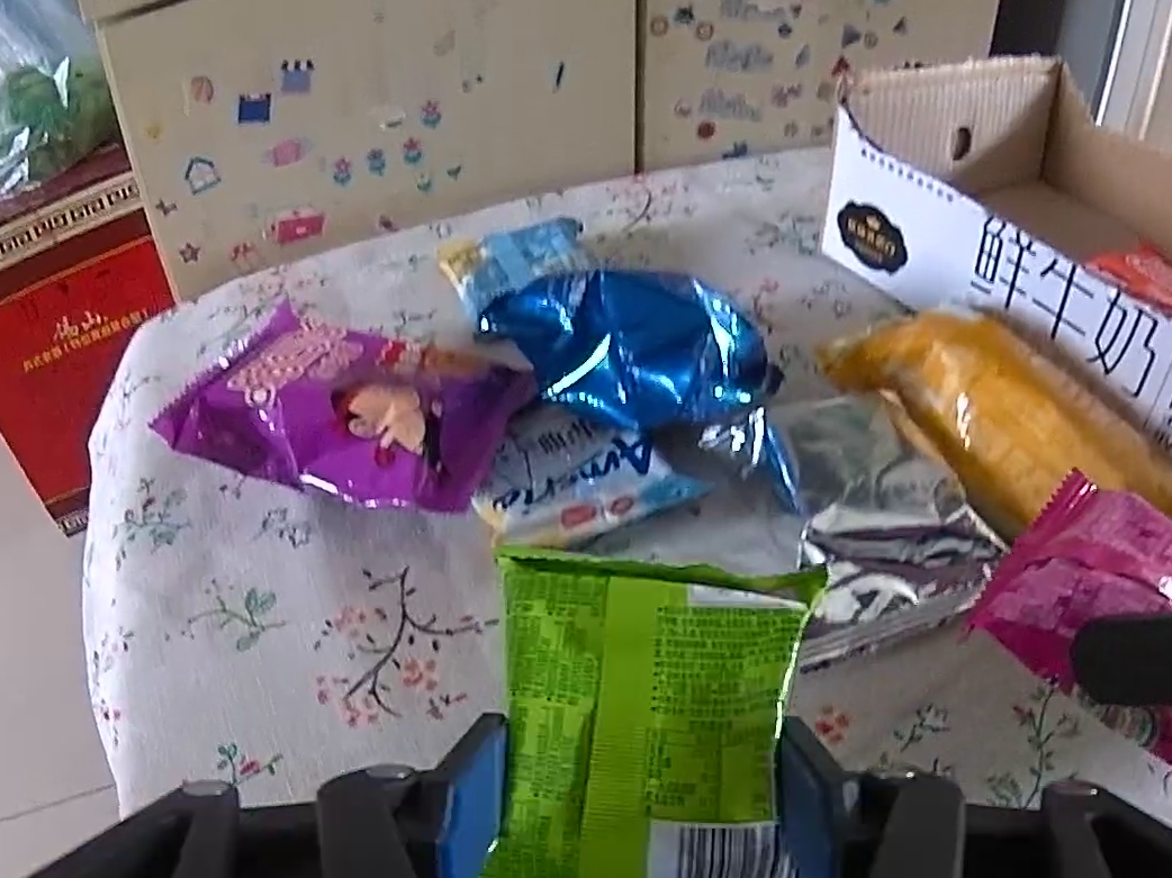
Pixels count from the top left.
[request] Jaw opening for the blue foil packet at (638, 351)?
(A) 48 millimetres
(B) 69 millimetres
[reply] A
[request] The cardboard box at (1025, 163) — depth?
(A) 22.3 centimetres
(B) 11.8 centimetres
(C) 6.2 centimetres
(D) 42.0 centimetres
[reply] D
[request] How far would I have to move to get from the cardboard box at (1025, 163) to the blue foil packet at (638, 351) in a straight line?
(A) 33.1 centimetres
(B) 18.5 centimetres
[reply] A
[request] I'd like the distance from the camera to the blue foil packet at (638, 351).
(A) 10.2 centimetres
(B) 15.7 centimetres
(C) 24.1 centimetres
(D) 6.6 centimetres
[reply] C
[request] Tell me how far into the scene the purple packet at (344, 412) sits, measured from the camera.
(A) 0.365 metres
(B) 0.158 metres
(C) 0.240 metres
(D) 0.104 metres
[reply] C
